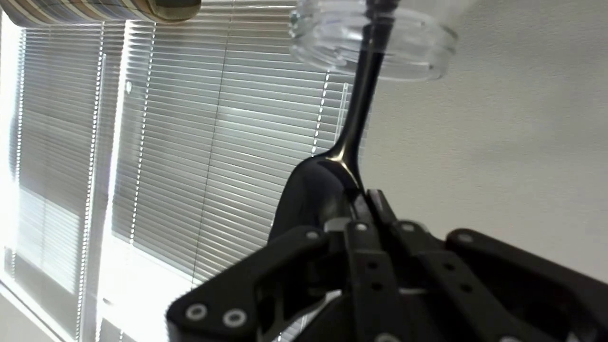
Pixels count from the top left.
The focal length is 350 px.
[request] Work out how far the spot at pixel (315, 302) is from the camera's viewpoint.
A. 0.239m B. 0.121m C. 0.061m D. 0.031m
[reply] B. 0.121m
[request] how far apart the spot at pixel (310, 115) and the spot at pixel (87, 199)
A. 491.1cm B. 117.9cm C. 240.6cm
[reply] B. 117.9cm
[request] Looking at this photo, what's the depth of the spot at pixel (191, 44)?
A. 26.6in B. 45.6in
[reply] B. 45.6in
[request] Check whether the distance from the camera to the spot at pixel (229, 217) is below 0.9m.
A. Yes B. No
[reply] B. No
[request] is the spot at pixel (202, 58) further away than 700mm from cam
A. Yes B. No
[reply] A. Yes
